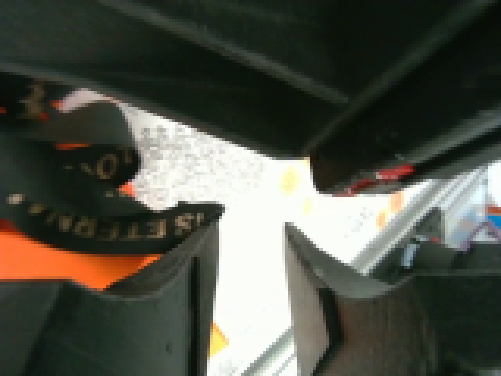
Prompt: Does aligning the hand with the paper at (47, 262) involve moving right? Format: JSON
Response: {"estimate": false}

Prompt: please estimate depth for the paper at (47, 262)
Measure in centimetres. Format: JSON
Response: {"estimate_cm": 12.6}

